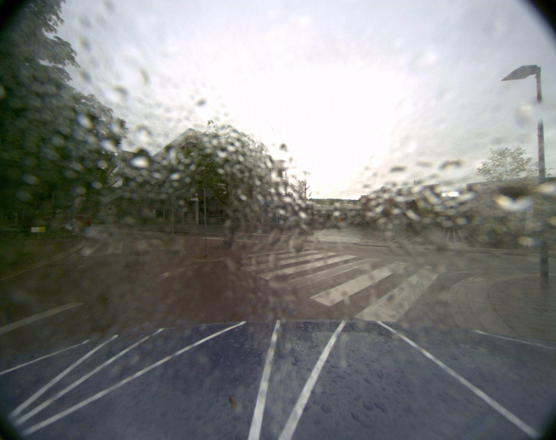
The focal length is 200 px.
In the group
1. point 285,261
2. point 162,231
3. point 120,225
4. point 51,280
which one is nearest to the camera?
point 51,280

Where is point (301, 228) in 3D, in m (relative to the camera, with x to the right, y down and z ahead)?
(2.59, 0.78, 22.55)

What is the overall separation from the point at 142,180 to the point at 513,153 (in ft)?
201

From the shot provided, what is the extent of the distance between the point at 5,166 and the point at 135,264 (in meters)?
10.8

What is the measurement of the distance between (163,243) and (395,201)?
237 feet

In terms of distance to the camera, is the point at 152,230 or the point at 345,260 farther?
the point at 152,230

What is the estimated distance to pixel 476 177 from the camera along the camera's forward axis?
15.8 m

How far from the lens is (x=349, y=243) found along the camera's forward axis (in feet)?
54.6

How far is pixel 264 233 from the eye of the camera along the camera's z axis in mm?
22298

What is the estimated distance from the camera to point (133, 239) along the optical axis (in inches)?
597

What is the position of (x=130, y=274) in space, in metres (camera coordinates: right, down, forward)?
(-4.59, 1.61, 6.02)

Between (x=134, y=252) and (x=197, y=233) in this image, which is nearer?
(x=134, y=252)

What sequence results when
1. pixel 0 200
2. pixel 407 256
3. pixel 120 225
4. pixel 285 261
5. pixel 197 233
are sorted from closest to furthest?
1. pixel 285 261
2. pixel 407 256
3. pixel 0 200
4. pixel 197 233
5. pixel 120 225

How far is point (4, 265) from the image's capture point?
17.7ft

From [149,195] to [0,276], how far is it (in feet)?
138

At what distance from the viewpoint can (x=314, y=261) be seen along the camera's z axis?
8622 millimetres

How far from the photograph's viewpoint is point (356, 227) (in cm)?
4295

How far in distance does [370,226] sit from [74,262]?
53436mm

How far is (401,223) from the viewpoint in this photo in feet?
204

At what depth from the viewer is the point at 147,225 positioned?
3103 centimetres

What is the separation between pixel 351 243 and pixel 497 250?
1010cm

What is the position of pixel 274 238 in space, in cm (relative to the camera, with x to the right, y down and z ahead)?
(-41, 156, 1879)

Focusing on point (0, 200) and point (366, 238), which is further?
point (366, 238)
